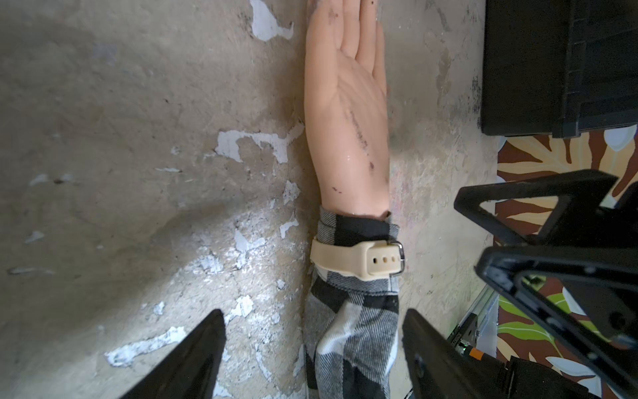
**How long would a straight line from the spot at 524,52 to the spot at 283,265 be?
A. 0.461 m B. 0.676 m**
A. 0.461 m

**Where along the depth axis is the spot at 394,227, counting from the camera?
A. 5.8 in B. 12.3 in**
A. 5.8 in

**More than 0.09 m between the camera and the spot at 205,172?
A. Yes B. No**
A. Yes

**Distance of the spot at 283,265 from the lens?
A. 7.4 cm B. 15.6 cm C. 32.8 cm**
B. 15.6 cm

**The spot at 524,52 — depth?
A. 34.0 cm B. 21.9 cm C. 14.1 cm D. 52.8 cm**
A. 34.0 cm

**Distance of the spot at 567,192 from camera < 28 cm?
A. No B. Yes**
B. Yes

